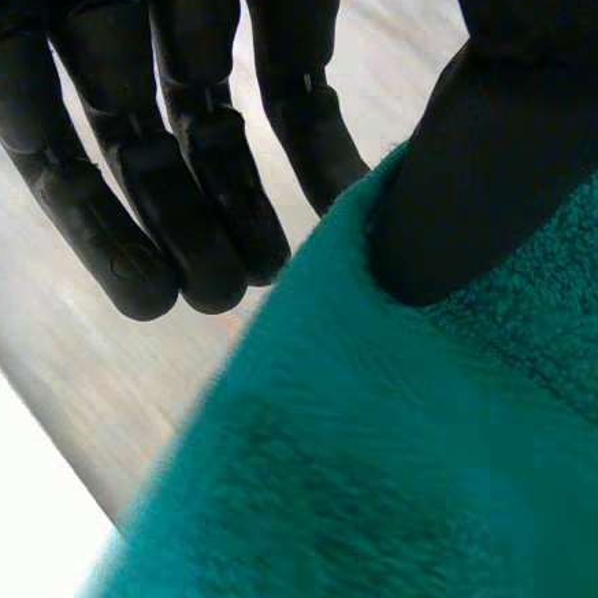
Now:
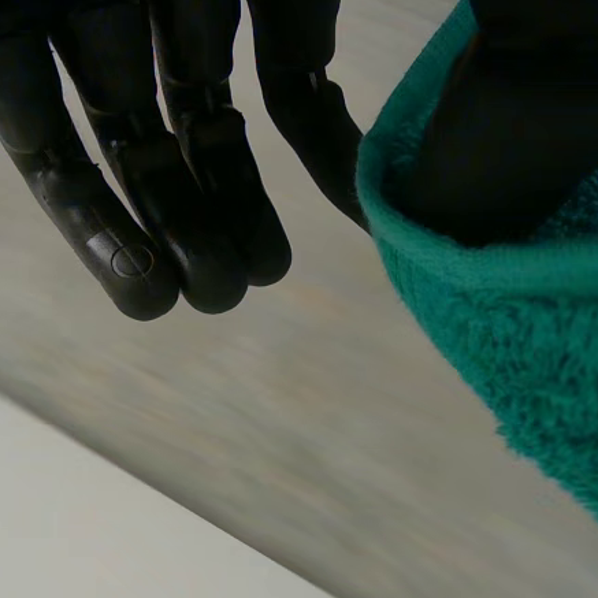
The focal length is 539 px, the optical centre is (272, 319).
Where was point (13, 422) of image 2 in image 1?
[5, 410]
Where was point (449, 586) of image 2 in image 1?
out of view
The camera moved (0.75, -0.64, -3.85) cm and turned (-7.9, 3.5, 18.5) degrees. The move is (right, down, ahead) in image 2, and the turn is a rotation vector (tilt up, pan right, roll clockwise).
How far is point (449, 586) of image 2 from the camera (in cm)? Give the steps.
In image 1: out of view, so can't triangulate
Depth ≈ 54.1 cm
